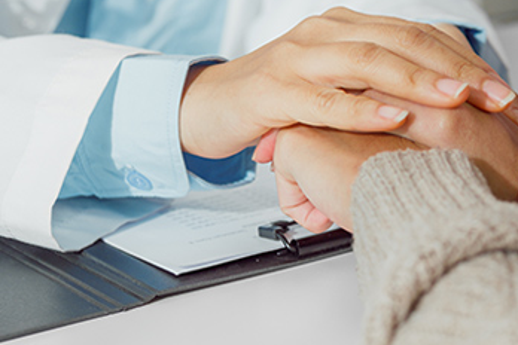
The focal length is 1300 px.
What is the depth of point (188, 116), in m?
0.751
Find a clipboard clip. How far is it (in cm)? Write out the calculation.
Position in the image: (302, 238)
Opposite edges: (259, 232), (349, 243)
Apparent span = sqrt((349 - 259)**2 + (243 - 232)**2) = 91 px
Actual span ~ 4.9 cm
Distance = focal length * actual span / apparent span = 1300 * 4.9 / 91 = 70.0 cm
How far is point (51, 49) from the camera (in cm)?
75.4
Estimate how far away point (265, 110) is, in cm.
71.5
